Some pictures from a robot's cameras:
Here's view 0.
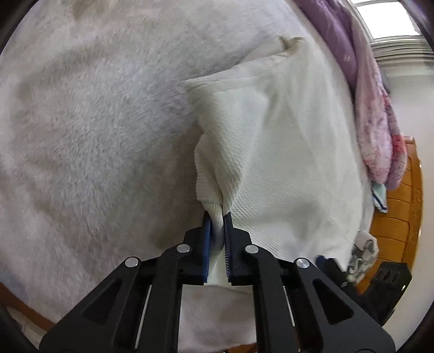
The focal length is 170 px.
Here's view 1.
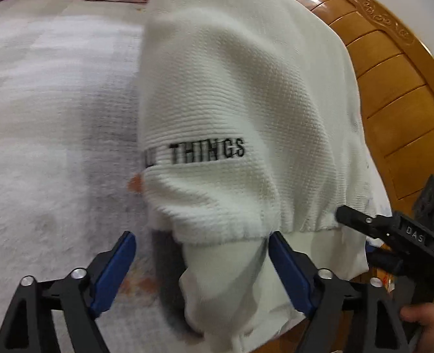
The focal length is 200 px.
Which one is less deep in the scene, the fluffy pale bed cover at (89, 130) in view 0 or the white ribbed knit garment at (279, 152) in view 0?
The nearer one is the fluffy pale bed cover.
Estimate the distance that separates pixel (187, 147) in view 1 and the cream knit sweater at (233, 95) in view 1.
The distance is about 3.6 cm.
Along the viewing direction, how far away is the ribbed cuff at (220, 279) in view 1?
About 9.3 cm from the camera.
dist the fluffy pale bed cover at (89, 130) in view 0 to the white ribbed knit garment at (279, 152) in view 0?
~16.4 cm
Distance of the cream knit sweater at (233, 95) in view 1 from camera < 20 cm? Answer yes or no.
yes
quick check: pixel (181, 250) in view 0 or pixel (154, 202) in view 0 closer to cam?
Pixel (181, 250) in view 0 is closer.
